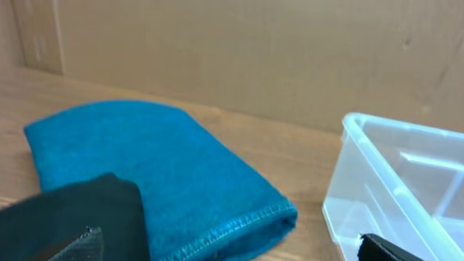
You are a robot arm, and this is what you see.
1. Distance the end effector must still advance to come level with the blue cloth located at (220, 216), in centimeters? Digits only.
13.0
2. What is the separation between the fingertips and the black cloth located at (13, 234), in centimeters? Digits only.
18.4
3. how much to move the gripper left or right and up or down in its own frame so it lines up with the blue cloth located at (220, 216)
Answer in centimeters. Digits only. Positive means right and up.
(-0.8, -9.8)
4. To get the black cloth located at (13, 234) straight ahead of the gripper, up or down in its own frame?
down
